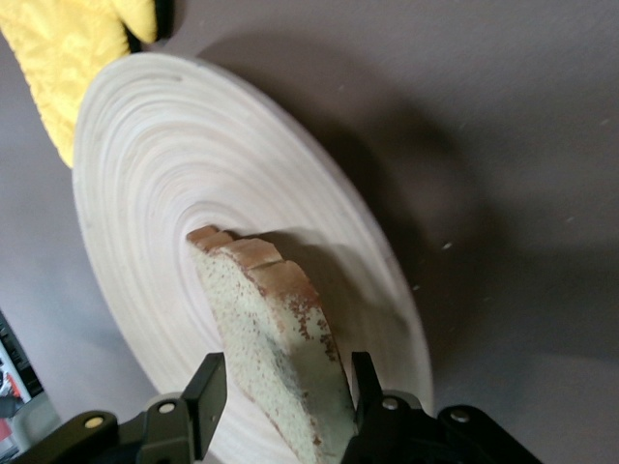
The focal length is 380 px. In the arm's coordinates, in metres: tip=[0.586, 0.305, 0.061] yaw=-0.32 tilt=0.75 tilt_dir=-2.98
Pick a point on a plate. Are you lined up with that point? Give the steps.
Plate: at (184, 149)
Where the gripper would land if lowered straight down: (287, 369)
Offset right in the picture ≈ -0.113 m
Offset up in the picture ≈ 0.075 m
Picture right, in the arm's axes = (cos(yaw), sin(yaw)) = (cos(-0.32), sin(-0.32)) = (0.949, -0.315)
Picture up, in the arm's axes = (-sin(yaw), cos(yaw)) = (0.315, 0.949)
Move = offset right * picture right + offset up * picture up = -0.113 * (0.949, -0.315) + 0.075 * (0.315, 0.949) = (-0.084, 0.107) m
Goal = tip + move = (0.586, 0.305) + (-0.084, 0.107) = (0.502, 0.412) m
Length of the move = sqrt((-0.084)^2 + 0.107^2) = 0.136 m
Lined up (within 0.02 m)? 0.136 >= 0.02, so no
